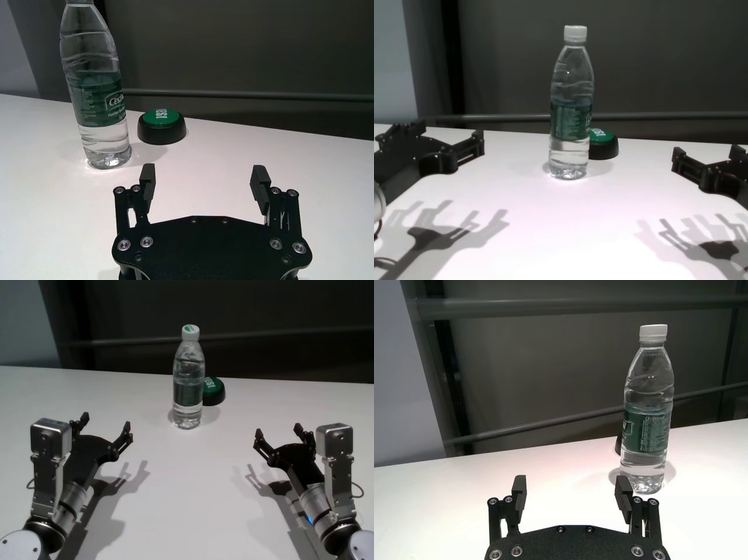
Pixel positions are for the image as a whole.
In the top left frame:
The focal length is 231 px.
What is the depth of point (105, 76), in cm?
25.5
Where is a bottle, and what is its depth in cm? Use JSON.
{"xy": [97, 99], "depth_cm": 26.1}
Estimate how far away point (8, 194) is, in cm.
27.1
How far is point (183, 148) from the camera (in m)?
0.360
